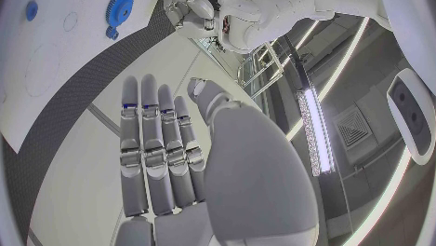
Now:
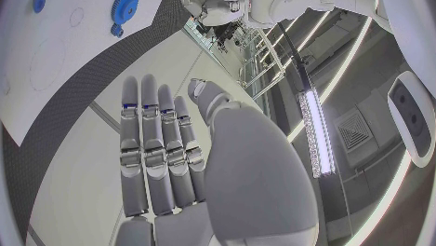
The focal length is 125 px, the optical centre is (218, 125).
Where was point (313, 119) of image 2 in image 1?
[312, 118]
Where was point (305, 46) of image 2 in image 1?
[303, 44]
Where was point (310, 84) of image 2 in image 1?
[308, 82]
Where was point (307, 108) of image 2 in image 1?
[306, 107]
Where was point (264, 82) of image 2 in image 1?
[263, 81]
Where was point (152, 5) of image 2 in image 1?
[148, 6]
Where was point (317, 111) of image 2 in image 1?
[316, 109]
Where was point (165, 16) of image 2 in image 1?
[161, 16]
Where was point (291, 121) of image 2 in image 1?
[290, 119]
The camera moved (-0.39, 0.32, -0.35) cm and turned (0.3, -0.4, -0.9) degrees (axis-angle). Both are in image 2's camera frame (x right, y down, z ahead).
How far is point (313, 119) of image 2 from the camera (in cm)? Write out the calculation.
In image 1: (312, 118)
Lens distortion: too large to triangulate
Estimated depth ≈ 52.2 cm
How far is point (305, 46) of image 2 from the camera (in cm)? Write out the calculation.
In image 1: (303, 44)
Lens distortion: too large to triangulate
Estimated depth ≈ 202.4 cm
